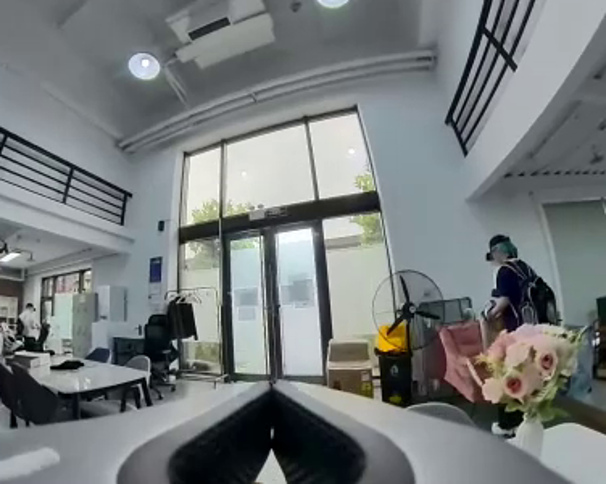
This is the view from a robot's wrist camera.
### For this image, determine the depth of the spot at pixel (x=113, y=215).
Around 393.3 cm.

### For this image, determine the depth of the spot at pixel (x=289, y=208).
Around 384.7 cm.

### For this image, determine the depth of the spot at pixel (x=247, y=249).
Around 388.5 cm.

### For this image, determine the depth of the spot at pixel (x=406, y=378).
Around 243.2 cm.

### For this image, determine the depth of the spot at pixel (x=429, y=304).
Around 243.2 cm.

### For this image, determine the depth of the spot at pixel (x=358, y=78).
Around 374.6 cm.

